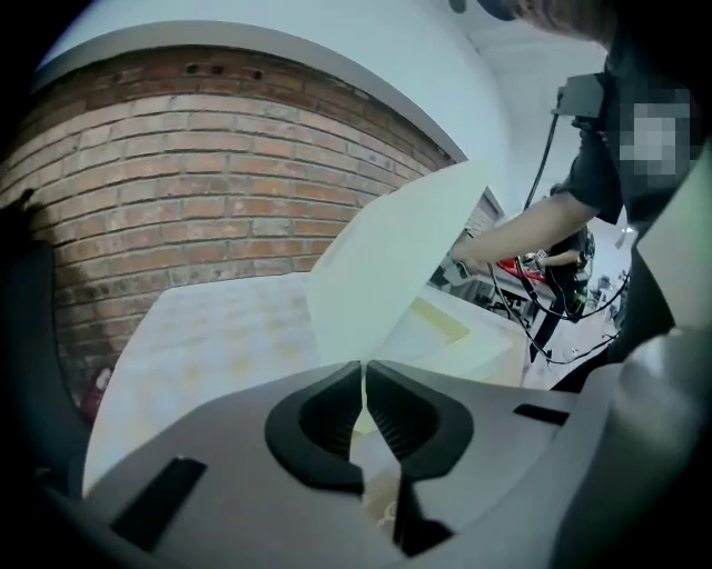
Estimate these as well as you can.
Query: what is distance of the spot at [238, 217] to the camera
Use m. Number only.
Result: 0.385
Query: Please compute the straight-line distance between the spot at [238, 217] and the spot at [304, 212]. Use m. Number only.
Result: 0.195
Query: What's the distance to the spot at [313, 256] from the camera position? Use m. Number only.
Result: 0.564
Query: Camera-wise, the spot at [251, 269] or the spot at [272, 309], which is closer?
Result: spot at [272, 309]
Query: From where this photo was taken, how far away is the spot at [336, 173]? Use m. Number only.
Result: 0.512
Query: Checking: how far is the spot at [365, 160] from my camera right now? Use m. Number only.
Result: 0.556
